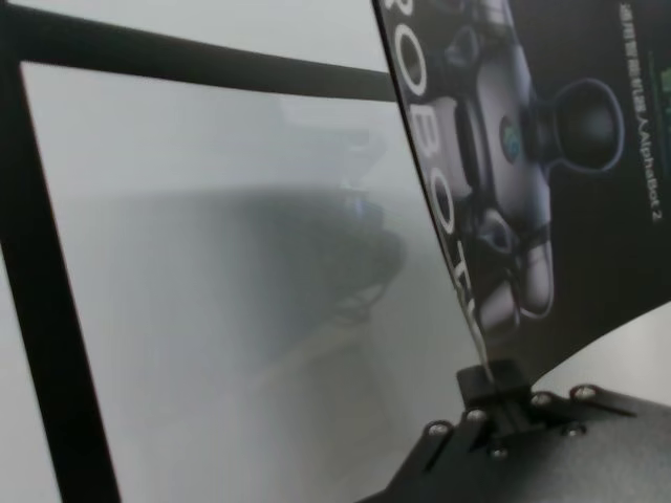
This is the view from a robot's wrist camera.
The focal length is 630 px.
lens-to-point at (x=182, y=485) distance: 252 mm
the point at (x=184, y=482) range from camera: 253 mm
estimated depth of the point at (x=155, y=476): 244 mm
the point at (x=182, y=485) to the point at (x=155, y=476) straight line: 13 mm
